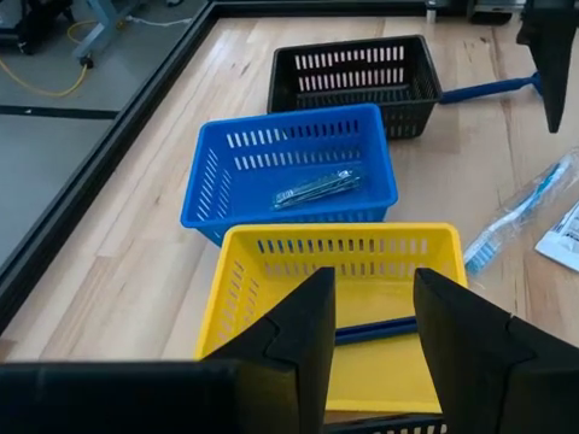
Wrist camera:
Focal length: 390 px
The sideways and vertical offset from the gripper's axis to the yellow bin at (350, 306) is 4 mm to the left and 99 mm down.
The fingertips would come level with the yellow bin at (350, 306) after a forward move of 147 mm.
